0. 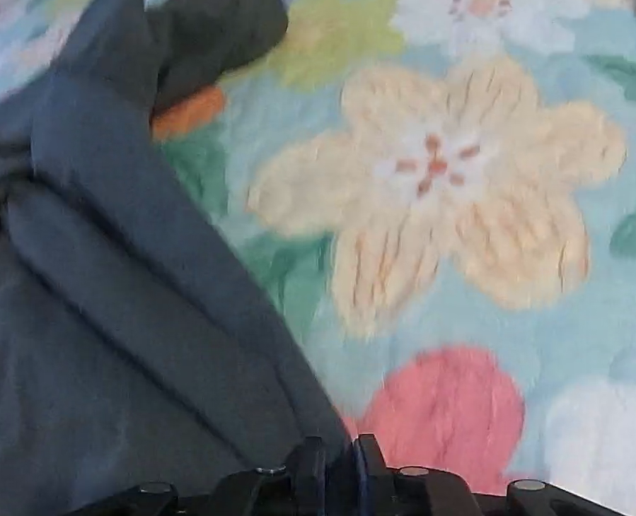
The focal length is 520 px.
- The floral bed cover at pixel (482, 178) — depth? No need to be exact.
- Approx. 9 inches.
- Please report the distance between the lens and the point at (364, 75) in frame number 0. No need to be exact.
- Approx. 12 inches.
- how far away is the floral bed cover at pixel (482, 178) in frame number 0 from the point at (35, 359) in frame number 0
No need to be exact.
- Approx. 8 inches.
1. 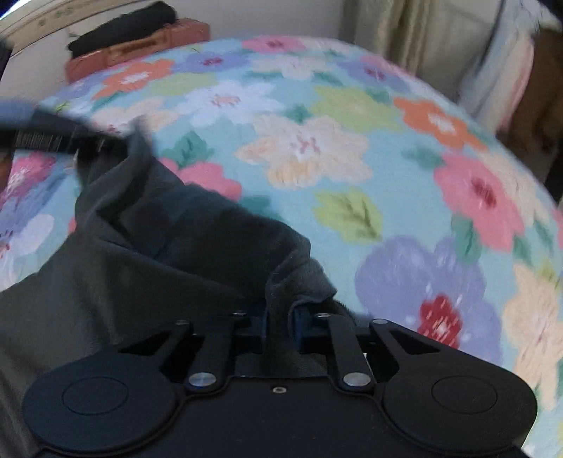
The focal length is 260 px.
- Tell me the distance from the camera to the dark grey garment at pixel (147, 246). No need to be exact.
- Approx. 7 inches.
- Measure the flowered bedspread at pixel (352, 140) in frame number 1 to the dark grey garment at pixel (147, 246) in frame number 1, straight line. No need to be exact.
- Approx. 10 inches.
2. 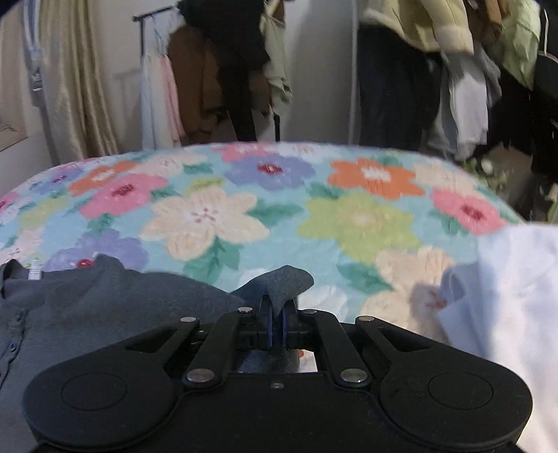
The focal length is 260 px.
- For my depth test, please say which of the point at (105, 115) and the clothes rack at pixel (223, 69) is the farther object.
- The point at (105, 115).
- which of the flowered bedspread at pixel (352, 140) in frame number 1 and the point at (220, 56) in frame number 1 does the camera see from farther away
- The point at (220, 56) in frame number 1.
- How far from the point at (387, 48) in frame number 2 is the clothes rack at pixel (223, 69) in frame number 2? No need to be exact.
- Approx. 22 inches.
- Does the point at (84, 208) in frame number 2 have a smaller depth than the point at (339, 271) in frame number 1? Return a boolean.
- False
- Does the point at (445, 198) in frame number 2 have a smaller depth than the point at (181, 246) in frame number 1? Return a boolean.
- False
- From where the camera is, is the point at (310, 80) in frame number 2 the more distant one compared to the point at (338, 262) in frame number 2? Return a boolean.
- True
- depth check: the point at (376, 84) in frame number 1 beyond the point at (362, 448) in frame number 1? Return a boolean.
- True
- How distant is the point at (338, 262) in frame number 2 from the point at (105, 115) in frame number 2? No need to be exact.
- Approx. 56 inches.
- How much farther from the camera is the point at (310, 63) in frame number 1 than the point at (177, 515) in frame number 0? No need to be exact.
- 14 inches.
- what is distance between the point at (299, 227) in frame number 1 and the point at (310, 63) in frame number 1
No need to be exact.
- Approx. 17 inches.
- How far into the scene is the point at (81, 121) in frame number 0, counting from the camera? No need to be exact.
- Approx. 9 inches.
